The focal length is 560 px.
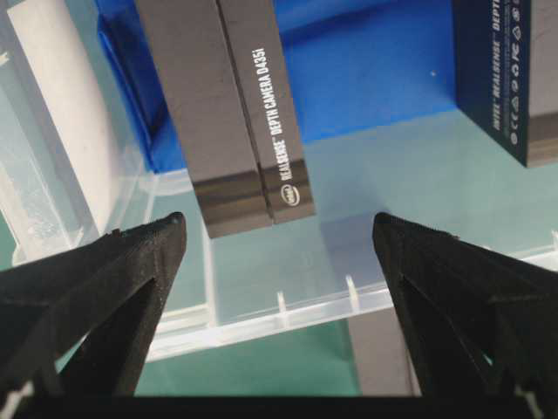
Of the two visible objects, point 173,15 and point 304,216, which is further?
point 304,216

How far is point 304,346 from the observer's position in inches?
17.72

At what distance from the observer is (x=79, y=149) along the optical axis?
0.234m

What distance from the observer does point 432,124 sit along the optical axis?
1.128 ft

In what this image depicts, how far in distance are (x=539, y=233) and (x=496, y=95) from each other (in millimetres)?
76

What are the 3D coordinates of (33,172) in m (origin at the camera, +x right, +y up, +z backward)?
(-0.081, 0.011, -0.191)

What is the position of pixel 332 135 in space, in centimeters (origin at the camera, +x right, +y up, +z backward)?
(3.9, 4.4, -35.0)

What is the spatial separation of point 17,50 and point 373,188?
0.624 ft

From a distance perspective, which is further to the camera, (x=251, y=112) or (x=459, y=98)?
(x=459, y=98)

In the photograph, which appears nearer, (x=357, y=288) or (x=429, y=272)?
(x=429, y=272)

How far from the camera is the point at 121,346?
5.16 inches

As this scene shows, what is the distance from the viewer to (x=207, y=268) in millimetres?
267

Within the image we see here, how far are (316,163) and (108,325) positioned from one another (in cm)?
21.7

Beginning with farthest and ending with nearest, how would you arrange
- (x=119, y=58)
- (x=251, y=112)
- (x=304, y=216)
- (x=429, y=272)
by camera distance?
(x=119, y=58) → (x=304, y=216) → (x=251, y=112) → (x=429, y=272)

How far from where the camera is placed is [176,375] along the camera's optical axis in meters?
0.452

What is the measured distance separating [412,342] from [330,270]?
0.391 ft

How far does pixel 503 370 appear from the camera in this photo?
0.090 metres

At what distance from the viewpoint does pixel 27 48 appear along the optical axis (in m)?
0.202

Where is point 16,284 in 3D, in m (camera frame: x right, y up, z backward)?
(-0.047, -0.015, -0.103)

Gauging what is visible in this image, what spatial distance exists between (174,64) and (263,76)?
0.037m

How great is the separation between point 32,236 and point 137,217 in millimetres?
98

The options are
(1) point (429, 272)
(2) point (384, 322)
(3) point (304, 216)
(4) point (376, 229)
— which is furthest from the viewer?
(2) point (384, 322)

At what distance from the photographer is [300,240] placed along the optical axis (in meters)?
0.274
